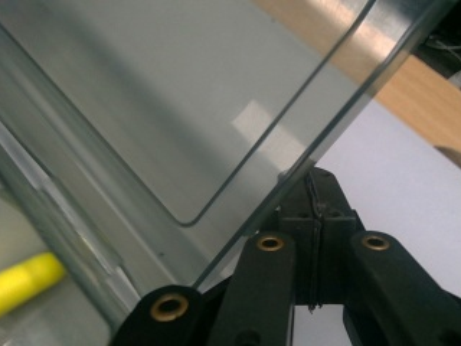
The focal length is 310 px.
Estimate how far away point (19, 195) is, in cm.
9.5
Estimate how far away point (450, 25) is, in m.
1.576
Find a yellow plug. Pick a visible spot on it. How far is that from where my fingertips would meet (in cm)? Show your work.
Where the fingertips would meet: at (300, 191), depth: about 11.2 cm
Yellow plug: at (19, 283), depth: about 9.4 cm
Ahead = object depth - fingertip depth = 9.4 - 11.2 = -1.8 cm
Right of the fingertips: about -8.7 cm
Down from the fingertips: about 2.7 cm
Straight-line distance = sqrt(ahead^2 + right^2 + down^2) = sqrt((-1.8)^2 + (-8.7)^2 + 2.7^2) = 9.3 cm
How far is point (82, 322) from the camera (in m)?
0.087
